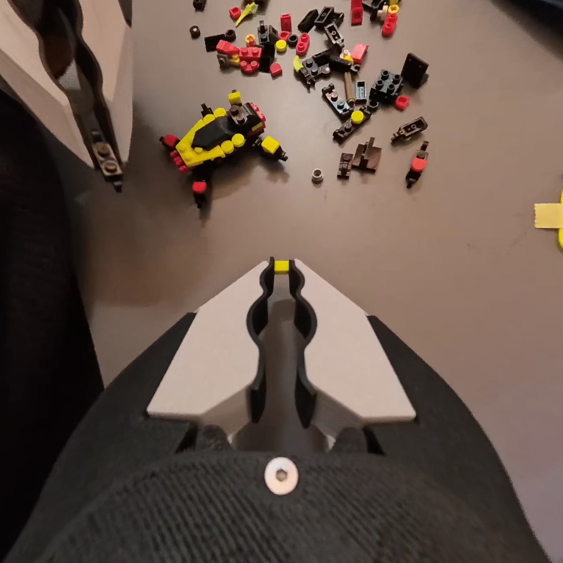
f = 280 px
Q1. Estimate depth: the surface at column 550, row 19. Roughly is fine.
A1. The camera is 19 cm from the surface at column 550, row 19.

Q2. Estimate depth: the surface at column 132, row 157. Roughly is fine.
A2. The camera is 21 cm from the surface at column 132, row 157.

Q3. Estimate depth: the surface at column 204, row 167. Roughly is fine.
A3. The camera is 19 cm from the surface at column 204, row 167.

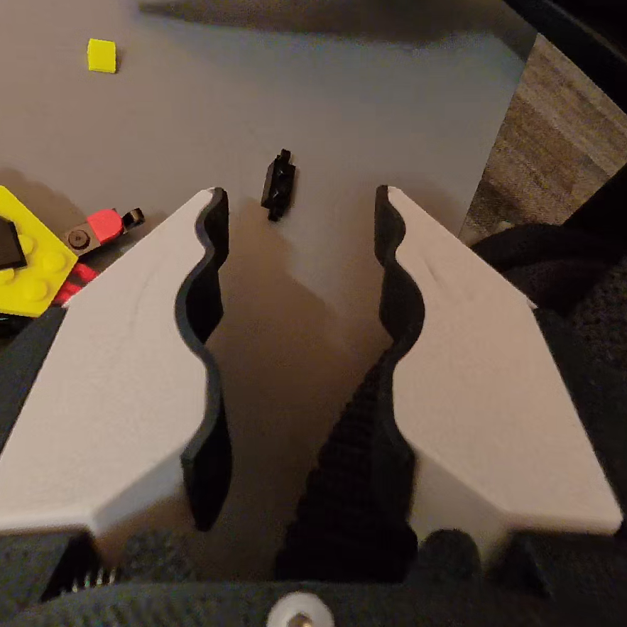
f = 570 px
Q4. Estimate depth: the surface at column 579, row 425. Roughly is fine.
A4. The camera is 8 cm from the surface at column 579, row 425.

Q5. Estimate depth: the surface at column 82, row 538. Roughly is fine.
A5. The camera is 7 cm from the surface at column 82, row 538.

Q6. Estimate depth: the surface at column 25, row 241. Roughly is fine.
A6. The camera is 13 cm from the surface at column 25, row 241.

